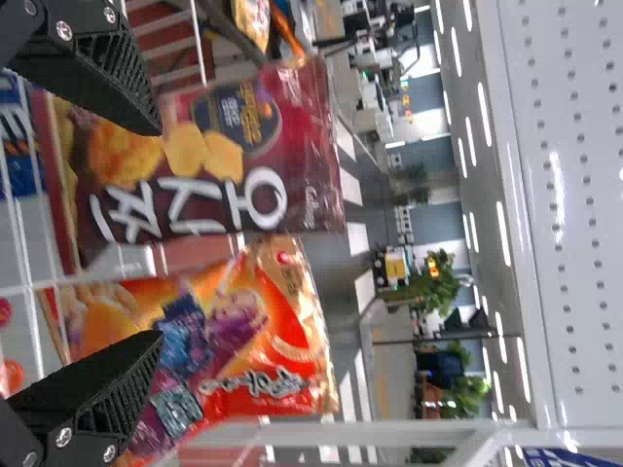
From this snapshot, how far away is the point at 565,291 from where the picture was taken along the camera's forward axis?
0.975 ft

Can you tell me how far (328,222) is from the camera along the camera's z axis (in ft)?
1.11

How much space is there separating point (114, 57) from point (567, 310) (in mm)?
339

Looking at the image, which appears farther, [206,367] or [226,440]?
[226,440]

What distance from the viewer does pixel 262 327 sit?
319 mm

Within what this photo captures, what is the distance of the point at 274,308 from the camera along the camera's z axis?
1.071 ft

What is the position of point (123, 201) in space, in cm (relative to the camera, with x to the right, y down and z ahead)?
(-14.9, -2.3, 29.6)

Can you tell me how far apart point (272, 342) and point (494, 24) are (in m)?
0.31

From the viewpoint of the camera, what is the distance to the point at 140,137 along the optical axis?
291 mm

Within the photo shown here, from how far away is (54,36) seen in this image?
9.0 centimetres

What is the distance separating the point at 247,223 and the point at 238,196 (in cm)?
2.4

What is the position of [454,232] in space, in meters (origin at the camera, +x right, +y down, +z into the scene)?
(2.607, 0.015, 7.231)

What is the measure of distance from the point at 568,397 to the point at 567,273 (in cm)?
9.9

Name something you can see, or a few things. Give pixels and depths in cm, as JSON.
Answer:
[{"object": "maroon bag", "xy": [277, 126], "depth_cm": 31.2}]

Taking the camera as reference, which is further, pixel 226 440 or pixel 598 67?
pixel 226 440

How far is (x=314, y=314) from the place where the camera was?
13.66 inches

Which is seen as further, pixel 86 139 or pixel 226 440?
pixel 226 440

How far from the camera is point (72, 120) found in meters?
0.30
